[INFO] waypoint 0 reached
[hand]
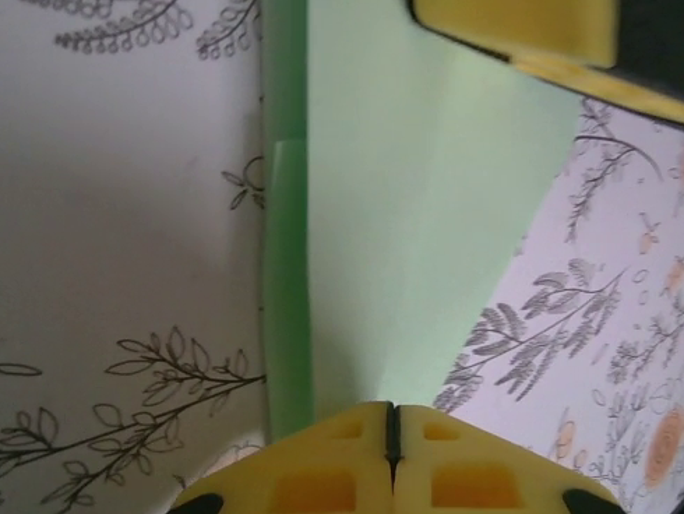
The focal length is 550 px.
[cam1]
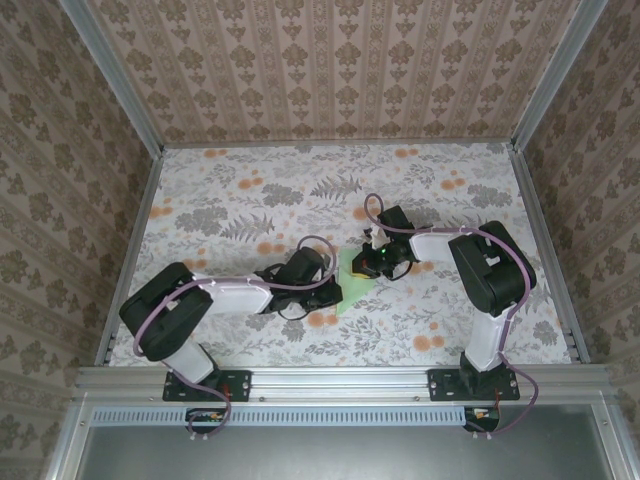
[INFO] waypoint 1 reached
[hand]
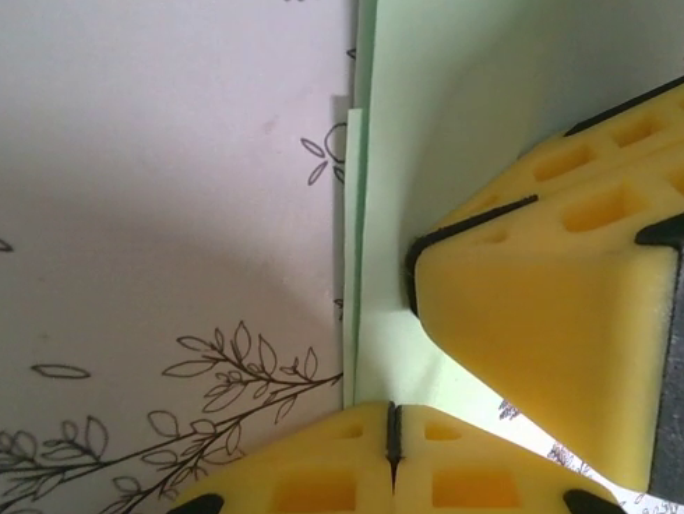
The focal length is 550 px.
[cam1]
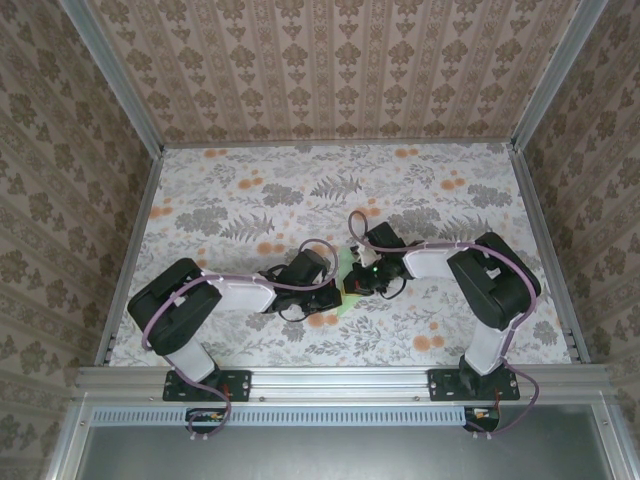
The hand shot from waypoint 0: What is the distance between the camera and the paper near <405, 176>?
approximately 11.0 cm

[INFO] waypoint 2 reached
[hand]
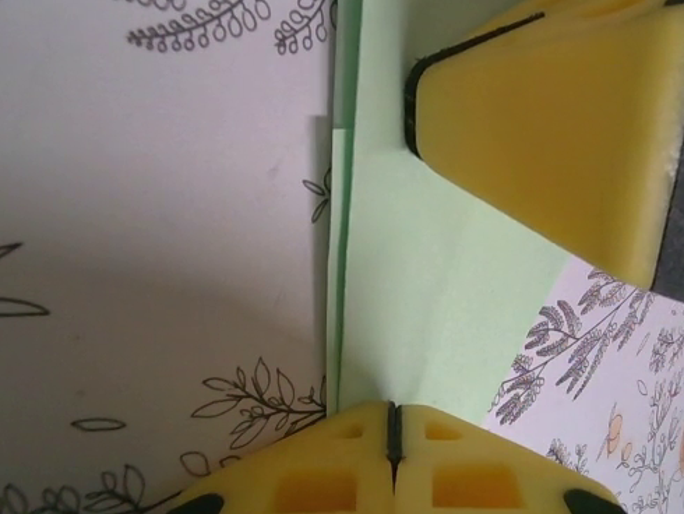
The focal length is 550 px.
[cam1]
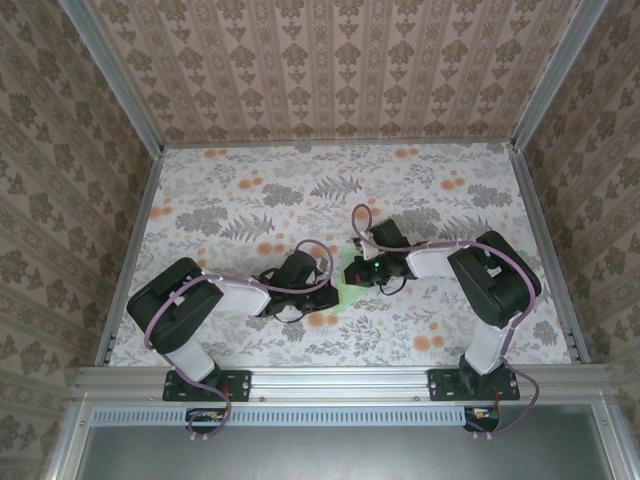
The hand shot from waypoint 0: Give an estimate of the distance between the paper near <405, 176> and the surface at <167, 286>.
approximately 5.1 cm

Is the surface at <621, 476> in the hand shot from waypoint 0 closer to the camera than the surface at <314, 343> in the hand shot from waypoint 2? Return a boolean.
false

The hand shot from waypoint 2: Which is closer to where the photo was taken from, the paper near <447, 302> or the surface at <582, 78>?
the surface at <582, 78>

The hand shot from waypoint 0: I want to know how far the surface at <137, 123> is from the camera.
approximately 7.7 cm

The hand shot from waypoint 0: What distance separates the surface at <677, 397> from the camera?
approximately 24.8 cm

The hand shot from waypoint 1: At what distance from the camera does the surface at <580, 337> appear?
approximately 6.4 cm

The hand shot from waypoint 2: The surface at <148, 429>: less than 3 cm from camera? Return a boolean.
false

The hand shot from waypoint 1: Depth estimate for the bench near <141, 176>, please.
approximately 6.1 cm

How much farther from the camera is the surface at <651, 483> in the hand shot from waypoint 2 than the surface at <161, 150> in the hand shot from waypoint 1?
15.3 cm

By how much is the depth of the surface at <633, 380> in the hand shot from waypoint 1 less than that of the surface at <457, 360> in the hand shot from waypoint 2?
4.7 cm

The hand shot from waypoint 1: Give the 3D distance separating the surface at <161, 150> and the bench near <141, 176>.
approximately 0.4 cm

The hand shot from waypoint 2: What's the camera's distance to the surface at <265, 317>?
approximately 7.7 cm

